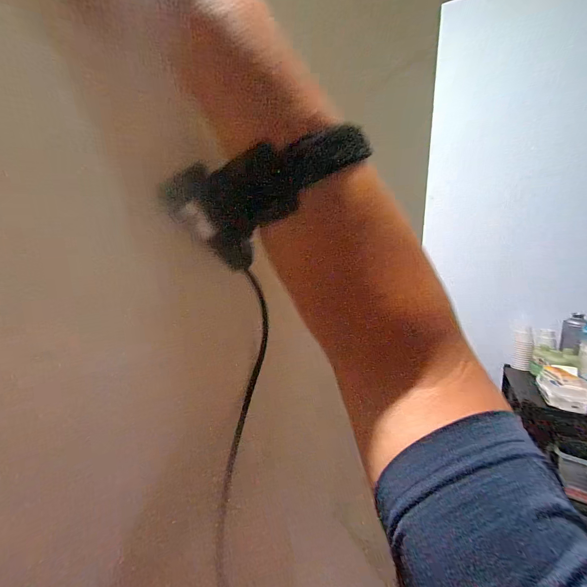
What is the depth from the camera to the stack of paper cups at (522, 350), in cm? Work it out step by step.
Opposite edges: (524, 325), (522, 370)
True span parallel to the image plane: about 17.4 cm
Span in pixels = sqrt((524 - 522)^2 + (370 - 325)^2) = 45 px
Focal length: about 310 px
Depth = focal length * true span / span in pixels = 310 * 17.4 / 45 = 119.9 cm
